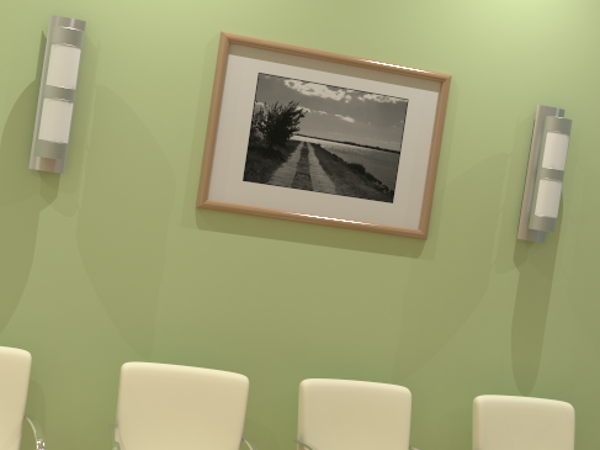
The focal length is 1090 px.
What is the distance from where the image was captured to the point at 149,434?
4.05m

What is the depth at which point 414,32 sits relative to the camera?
4.53 m

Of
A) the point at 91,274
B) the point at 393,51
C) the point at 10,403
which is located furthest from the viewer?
the point at 393,51

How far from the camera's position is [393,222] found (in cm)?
456

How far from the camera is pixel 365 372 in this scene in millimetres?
4568

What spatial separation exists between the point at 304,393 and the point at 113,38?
1558 mm

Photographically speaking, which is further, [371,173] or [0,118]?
[371,173]

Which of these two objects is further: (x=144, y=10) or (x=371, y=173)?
(x=371, y=173)

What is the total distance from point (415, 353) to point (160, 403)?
1156mm

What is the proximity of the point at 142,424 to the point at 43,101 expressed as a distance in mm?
1246

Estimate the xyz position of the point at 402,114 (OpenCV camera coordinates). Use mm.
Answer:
(423, -459, 4535)

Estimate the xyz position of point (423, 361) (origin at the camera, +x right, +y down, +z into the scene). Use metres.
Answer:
(0.52, 0.58, 4.64)

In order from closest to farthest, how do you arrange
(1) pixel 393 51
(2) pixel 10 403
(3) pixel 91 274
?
(2) pixel 10 403 → (3) pixel 91 274 → (1) pixel 393 51

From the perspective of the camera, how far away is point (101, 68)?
4152mm

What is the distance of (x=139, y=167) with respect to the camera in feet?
13.9

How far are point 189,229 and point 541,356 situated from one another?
168cm

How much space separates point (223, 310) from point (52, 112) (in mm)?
1036

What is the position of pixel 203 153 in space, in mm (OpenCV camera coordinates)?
(-378, -281, 4286)

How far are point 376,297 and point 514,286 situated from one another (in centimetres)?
64

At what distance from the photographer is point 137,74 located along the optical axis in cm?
420

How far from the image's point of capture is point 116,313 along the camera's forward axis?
167 inches

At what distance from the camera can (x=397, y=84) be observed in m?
4.52

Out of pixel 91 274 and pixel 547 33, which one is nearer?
pixel 91 274
